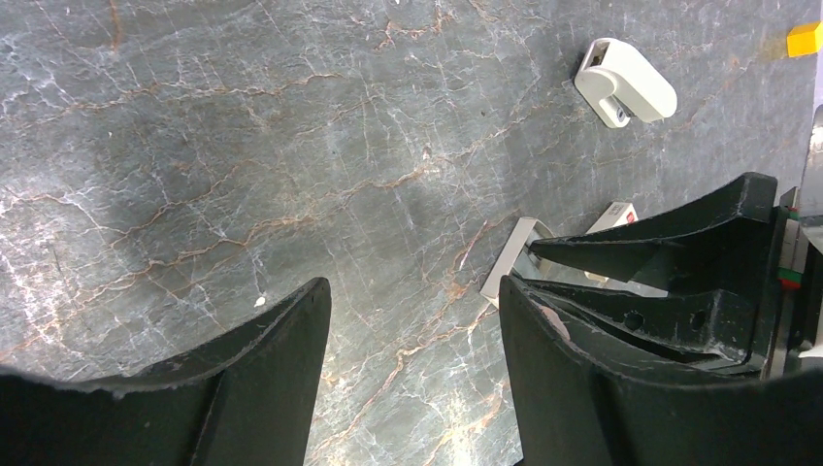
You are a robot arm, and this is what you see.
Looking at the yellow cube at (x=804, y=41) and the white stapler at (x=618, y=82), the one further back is the yellow cube.
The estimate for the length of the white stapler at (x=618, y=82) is 2.5 inches.
